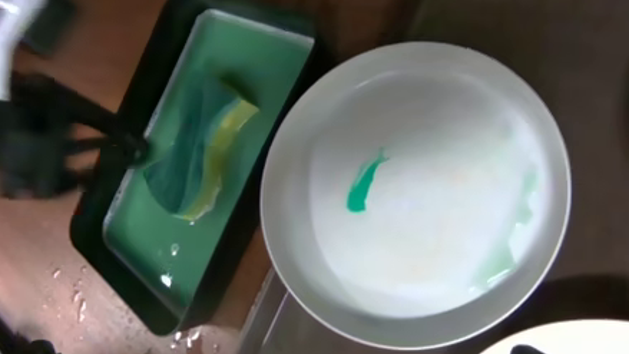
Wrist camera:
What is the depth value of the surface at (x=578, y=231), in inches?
About 10.3 in

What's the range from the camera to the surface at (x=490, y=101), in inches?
About 11.4 in

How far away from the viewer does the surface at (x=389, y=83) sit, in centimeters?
About 31.8 cm

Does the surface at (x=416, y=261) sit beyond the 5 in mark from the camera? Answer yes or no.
Yes

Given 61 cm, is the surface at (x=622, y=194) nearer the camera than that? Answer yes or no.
Yes

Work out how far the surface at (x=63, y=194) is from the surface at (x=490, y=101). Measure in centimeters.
About 27.9 cm

